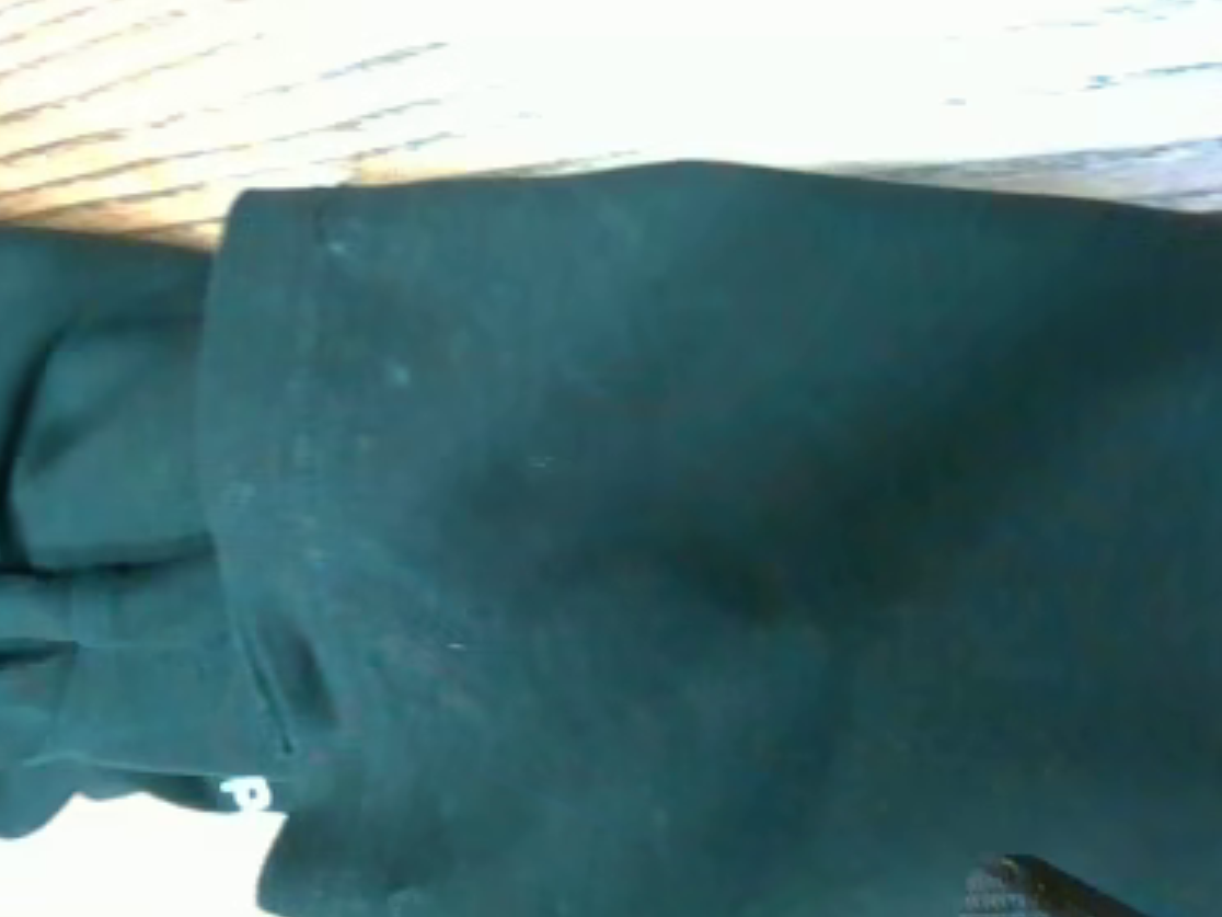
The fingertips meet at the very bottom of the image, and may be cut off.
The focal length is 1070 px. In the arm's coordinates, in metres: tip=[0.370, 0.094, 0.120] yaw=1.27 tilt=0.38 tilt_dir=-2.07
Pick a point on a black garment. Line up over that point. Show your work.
Black garment: at (799, 520)
Going straight down, the gripper lands at: (671, 539)
Error right in the picture ≈ 0.020 m
Error up in the picture ≈ 0.004 m
Picture right, in the arm's axes = (cos(yaw), sin(yaw)) = (cos(1.27), sin(1.27)) = (0.296, 0.955)
Picture up, in the arm's axes = (-sin(yaw), cos(yaw)) = (-0.955, 0.296)
Move = error right × picture right + error up × picture up = 0.020 × (0.296, 0.955) + 0.004 × (-0.955, 0.296) = (0.002, 0.020) m
Target = tip + move = (0.370, 0.094) + (0.002, 0.020) = (0.372, 0.114) m
Length of the move = √(0.002² + 0.020²) = 0.02010 m
Lined up before moving (within 0.02 m)? 0.02010 ≥ 0.02, so no
